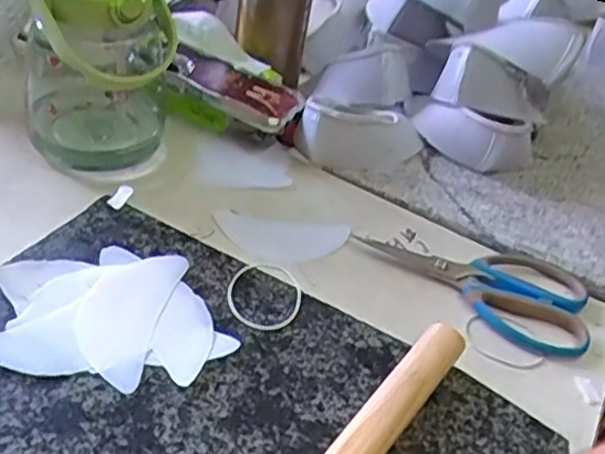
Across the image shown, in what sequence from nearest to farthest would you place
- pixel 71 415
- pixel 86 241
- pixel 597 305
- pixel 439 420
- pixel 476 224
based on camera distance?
1. pixel 71 415
2. pixel 439 420
3. pixel 86 241
4. pixel 597 305
5. pixel 476 224

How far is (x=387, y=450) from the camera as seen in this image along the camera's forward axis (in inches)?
15.25

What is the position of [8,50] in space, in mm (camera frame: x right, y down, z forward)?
(-315, -189, 722)

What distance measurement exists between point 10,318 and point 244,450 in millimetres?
168

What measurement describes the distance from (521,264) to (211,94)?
31.7cm

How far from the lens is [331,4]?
89.2 cm

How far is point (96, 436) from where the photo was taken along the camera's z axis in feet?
1.225

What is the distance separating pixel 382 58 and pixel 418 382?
400 mm

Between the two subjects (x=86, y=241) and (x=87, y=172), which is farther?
(x=87, y=172)

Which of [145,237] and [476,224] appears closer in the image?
[145,237]

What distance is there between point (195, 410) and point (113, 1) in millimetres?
303

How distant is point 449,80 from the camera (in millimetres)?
700

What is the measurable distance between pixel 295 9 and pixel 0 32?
318 mm

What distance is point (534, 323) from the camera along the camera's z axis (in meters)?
0.520

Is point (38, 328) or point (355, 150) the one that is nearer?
point (38, 328)

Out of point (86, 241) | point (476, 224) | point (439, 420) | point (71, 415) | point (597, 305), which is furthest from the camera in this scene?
point (476, 224)

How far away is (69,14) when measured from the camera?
51.1cm

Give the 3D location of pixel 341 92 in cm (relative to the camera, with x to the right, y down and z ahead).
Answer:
(4.1, -14.2, 72.2)

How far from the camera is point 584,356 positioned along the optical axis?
0.501 metres

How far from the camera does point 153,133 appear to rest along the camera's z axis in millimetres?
616

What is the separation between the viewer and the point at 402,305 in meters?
0.523

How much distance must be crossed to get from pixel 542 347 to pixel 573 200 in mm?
214

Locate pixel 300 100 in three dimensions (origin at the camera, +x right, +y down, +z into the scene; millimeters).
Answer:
(-2, -126, 678)
